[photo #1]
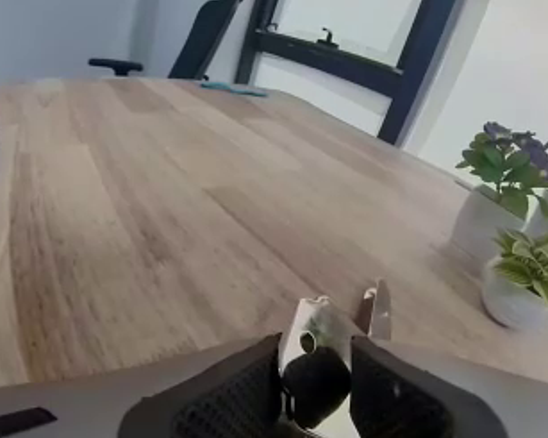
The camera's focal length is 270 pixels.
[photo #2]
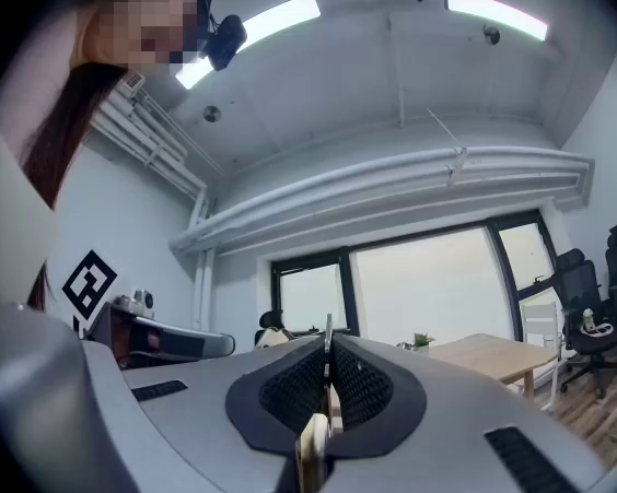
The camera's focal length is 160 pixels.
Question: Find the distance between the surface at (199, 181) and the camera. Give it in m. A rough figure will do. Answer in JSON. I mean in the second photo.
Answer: {"result_m": 1.93}

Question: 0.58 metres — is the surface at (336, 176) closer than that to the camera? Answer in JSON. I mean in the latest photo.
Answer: {"result": false}

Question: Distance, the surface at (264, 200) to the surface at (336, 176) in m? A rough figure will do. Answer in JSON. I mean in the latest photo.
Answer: {"result_m": 0.60}

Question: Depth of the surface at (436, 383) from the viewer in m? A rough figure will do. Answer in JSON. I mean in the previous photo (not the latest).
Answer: {"result_m": 0.06}

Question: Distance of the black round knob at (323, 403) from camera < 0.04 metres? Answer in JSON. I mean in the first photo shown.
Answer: {"result": false}

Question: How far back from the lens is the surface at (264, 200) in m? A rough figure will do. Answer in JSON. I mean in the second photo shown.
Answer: {"result_m": 1.31}

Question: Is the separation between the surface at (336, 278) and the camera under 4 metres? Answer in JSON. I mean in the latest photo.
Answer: {"result": true}

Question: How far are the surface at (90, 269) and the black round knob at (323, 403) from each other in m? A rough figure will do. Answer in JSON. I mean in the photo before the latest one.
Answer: {"result_m": 0.14}

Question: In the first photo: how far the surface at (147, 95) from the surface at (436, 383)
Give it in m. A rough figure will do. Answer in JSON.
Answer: {"result_m": 0.55}

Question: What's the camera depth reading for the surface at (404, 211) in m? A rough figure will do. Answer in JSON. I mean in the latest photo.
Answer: {"result_m": 1.36}

